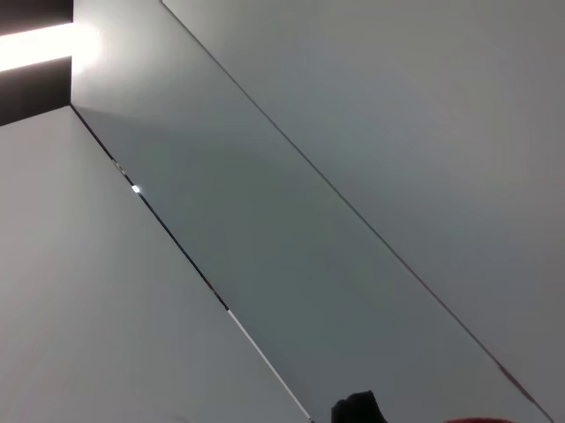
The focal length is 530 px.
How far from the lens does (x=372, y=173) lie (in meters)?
0.57

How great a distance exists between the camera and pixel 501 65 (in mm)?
425

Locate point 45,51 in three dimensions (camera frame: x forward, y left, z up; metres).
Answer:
(2.605, 1.173, 0.780)

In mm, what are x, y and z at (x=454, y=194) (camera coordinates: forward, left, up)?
(505, -156, 17)

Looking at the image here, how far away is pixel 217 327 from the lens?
3.074ft

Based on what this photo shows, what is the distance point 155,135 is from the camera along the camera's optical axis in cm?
87.6

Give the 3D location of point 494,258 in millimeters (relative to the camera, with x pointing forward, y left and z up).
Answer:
(502, -192, -43)

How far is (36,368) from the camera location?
32.03 inches

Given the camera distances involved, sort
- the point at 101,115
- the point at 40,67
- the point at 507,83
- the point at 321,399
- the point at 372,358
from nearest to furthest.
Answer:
the point at 507,83
the point at 372,358
the point at 321,399
the point at 101,115
the point at 40,67

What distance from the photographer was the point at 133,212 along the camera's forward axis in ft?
3.29

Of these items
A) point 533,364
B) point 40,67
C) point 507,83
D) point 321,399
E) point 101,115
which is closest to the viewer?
point 507,83

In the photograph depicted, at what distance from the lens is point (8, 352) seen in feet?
2.67

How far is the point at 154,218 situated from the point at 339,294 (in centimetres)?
44.6

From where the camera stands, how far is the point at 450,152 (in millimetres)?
490

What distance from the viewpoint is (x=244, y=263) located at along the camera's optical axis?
2.764 feet

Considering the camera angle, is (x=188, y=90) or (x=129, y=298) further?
(x=129, y=298)

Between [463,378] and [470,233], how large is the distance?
0.19m

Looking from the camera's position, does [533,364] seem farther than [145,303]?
No

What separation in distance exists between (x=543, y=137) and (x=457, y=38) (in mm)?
106

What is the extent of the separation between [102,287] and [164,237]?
0.14m

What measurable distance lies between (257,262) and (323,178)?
0.772 feet

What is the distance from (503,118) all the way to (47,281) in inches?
29.49

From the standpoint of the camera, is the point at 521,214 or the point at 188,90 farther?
the point at 188,90
